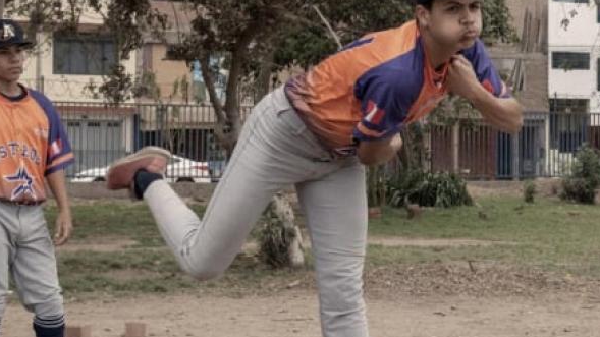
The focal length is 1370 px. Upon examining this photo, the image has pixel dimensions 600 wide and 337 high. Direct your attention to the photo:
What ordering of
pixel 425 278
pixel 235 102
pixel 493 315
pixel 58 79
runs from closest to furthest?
pixel 493 315 < pixel 425 278 < pixel 235 102 < pixel 58 79

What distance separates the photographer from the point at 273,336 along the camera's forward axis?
34.9 ft

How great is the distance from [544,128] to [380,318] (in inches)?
1094

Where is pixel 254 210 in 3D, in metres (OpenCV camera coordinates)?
(-0.17, 0.16, 5.17)

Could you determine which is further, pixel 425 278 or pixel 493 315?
pixel 425 278

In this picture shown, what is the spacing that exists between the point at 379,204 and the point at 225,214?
20.9 meters

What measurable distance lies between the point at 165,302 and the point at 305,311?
5.22 feet

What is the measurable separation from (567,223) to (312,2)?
8.69 m

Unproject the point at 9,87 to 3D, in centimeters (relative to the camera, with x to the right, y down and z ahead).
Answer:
(-143, -41, 689)

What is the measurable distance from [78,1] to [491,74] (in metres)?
19.0

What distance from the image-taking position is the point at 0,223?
6648 millimetres

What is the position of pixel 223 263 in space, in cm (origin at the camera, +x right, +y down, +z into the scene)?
(-29, 36, 521)

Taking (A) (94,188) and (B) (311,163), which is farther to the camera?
(A) (94,188)

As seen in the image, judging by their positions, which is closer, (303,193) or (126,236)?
(303,193)

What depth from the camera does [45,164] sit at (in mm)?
6904

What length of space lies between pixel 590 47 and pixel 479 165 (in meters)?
16.3

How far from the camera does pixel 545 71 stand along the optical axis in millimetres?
50754

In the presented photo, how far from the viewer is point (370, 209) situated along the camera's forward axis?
26228 mm

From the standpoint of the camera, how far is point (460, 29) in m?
4.57

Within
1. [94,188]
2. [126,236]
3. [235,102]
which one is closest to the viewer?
[235,102]

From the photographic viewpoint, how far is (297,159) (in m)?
5.08

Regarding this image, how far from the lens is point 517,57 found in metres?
45.7

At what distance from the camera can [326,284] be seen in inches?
205
